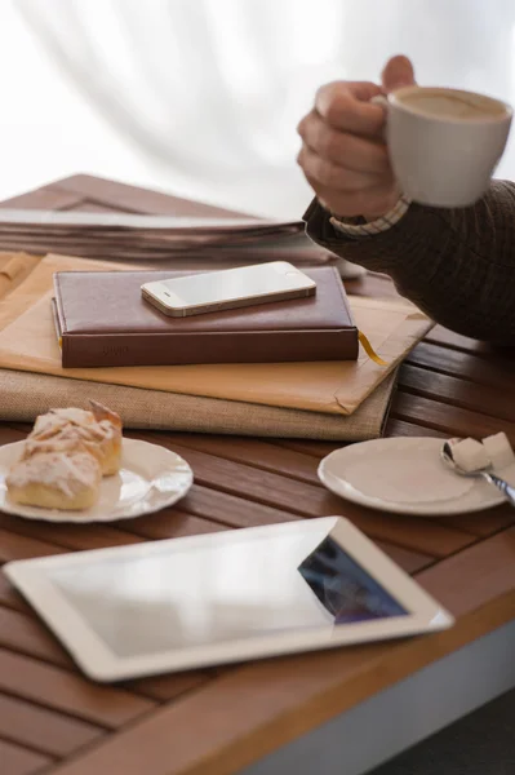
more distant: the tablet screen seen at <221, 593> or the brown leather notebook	The brown leather notebook
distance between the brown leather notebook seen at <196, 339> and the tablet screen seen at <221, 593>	29.0 centimetres
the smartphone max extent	12.0 centimetres
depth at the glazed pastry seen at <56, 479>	110.4 centimetres
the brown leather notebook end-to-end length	20.9 centimetres
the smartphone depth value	133.9 centimetres
